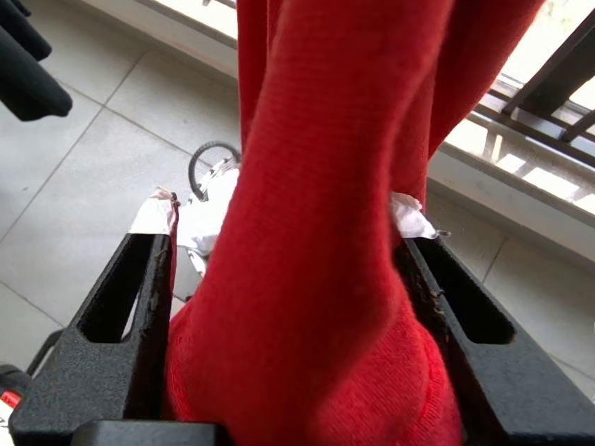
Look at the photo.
The camera is separated from the surface at (182, 31) by 114.6cm.
In this image, the depth of the surface at (469, 228) is roughly 125.3cm.
Of the surface at (74, 179) and the surface at (512, 181), the camera is closer to the surface at (512, 181).
The surface at (469, 228) and the surface at (182, 31) sit about 90.9cm from each other.
